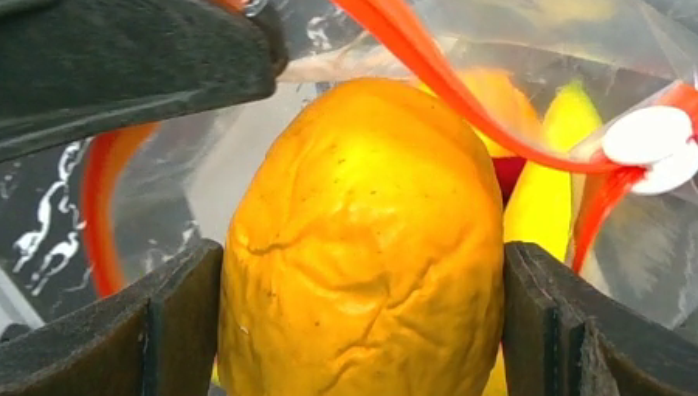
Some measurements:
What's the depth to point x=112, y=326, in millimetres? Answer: 95 mm
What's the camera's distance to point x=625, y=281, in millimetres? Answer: 319 mm
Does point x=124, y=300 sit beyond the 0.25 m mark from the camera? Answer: No
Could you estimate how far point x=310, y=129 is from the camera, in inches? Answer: 5.2 in
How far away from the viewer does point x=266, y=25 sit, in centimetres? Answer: 11.5 cm
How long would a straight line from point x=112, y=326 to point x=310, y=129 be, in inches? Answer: 2.1 in
